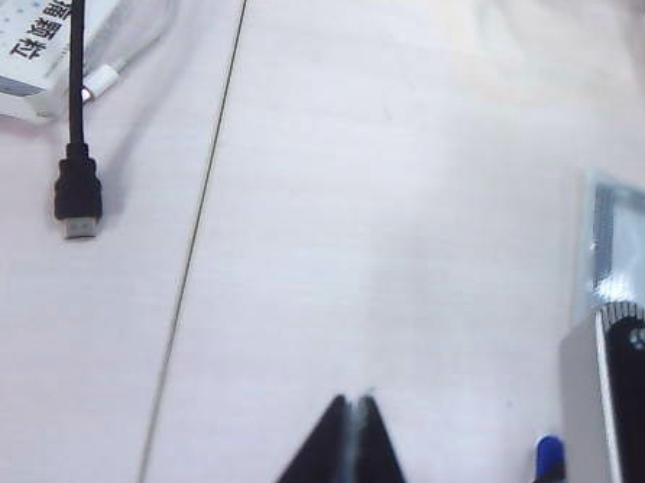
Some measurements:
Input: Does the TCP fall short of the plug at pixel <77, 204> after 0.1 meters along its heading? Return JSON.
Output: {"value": true}
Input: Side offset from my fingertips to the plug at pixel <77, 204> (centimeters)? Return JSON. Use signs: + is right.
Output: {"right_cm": -15.2}
